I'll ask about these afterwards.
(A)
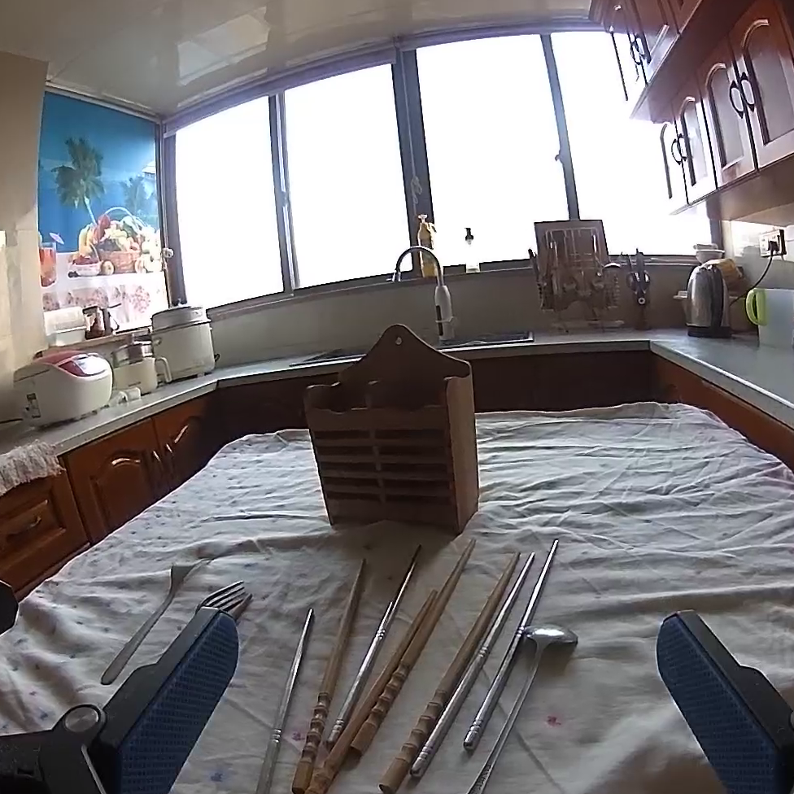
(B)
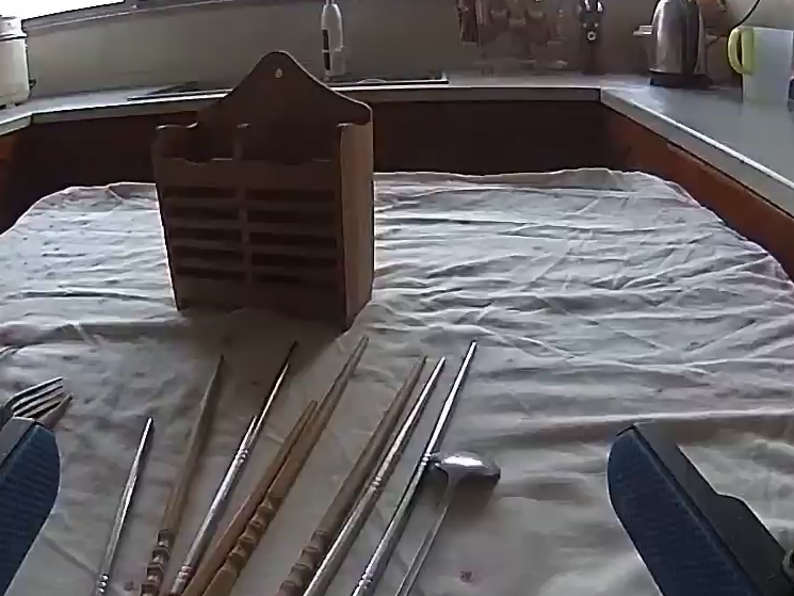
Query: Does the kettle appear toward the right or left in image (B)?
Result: Right.
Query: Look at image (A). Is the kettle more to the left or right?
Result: Right.
